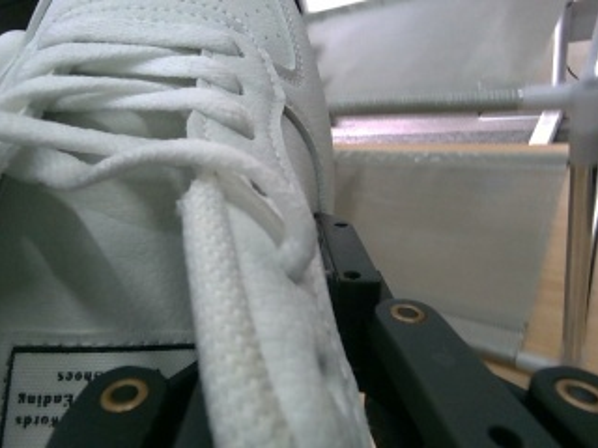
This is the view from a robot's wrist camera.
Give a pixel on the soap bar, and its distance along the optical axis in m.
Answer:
Soap bar not found
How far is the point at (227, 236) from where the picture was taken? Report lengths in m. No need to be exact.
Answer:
~0.07 m
